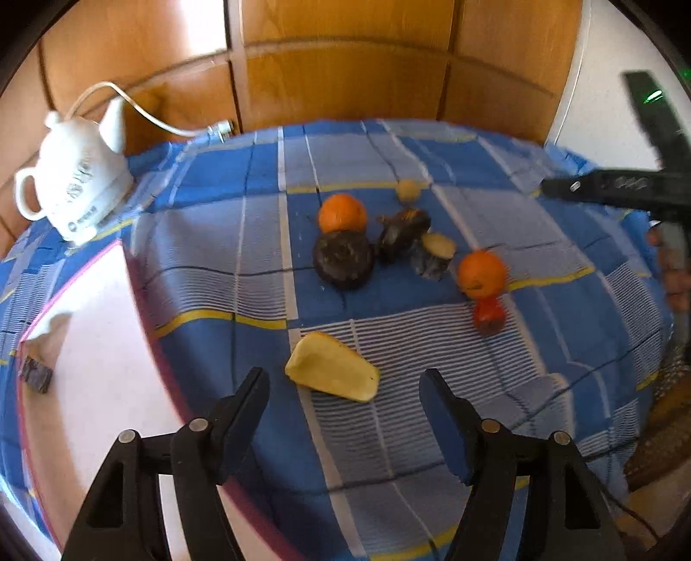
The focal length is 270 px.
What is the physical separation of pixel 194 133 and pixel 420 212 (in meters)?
0.365

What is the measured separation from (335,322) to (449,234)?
0.478 ft

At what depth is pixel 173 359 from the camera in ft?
0.468

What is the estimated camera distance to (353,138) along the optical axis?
0.344 m

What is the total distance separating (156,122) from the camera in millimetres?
242

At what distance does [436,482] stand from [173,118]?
22.86 inches

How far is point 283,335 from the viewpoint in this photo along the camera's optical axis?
17.1 centimetres

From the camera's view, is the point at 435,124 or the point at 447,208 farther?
the point at 435,124

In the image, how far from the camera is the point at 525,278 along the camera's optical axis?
20.9 cm

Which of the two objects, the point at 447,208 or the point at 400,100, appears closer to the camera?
the point at 447,208

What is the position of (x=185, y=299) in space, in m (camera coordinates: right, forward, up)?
(-0.108, 0.158, 0.001)

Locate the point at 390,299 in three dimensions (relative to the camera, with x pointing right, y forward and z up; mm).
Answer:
(34, 192, 1)

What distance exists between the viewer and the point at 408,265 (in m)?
0.211

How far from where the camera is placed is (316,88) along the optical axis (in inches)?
13.65

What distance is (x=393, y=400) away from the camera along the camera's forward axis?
14.8cm

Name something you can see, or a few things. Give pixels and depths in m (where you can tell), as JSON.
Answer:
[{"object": "small red fruit", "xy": [489, 314], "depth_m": 0.165}, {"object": "small yellowish ball", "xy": [408, 190], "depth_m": 0.250}, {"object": "yellow wedge", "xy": [331, 367], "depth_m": 0.131}, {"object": "round dark fruit", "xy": [343, 264], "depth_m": 0.182}, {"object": "blue plaid cloth", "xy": [432, 432]}]

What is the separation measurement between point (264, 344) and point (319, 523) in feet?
0.365

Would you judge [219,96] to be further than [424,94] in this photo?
No
